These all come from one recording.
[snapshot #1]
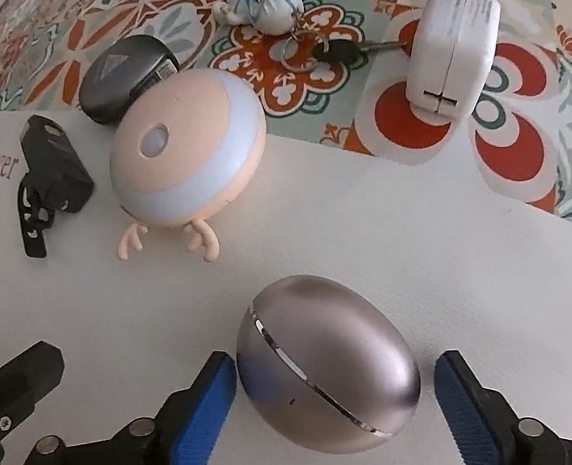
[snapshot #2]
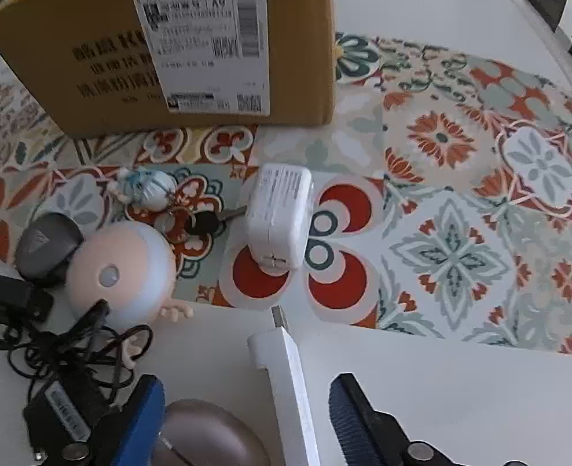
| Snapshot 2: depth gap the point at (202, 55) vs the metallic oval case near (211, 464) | 7 centimetres |
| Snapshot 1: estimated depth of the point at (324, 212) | 14 centimetres |
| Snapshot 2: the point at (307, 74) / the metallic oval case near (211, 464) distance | 22 centimetres |
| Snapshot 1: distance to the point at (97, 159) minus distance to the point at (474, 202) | 5 centimetres |
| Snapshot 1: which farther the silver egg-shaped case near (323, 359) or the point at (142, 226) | the point at (142, 226) |
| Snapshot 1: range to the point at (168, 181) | 12 centimetres |
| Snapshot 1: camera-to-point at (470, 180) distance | 13 centimetres |
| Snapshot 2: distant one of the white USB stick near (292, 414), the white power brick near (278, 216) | the white power brick |
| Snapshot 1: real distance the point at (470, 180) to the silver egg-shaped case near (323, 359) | 9 centimetres |
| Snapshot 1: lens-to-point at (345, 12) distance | 16 centimetres |
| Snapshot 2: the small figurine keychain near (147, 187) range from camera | 21 centimetres |
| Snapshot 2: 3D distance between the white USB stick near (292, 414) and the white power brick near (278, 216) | 9 centimetres |
